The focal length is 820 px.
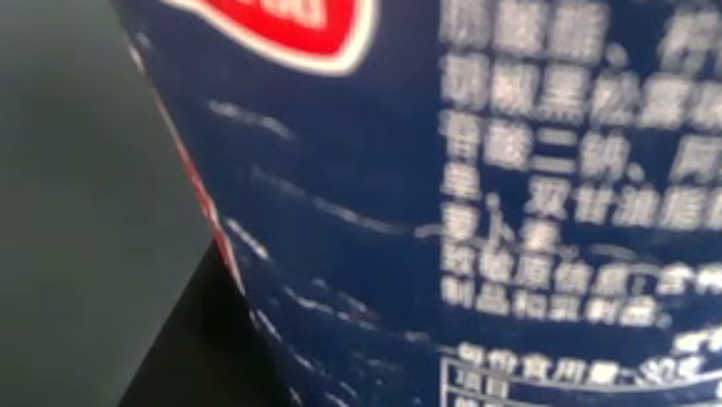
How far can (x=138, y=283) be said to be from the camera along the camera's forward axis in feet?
0.830

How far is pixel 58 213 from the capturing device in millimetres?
265

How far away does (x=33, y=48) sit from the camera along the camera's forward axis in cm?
29.5

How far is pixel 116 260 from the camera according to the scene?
0.257 meters

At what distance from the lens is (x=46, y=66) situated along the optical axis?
0.293 metres

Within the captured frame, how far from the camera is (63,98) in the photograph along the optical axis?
288mm

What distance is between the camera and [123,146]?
27.8 centimetres
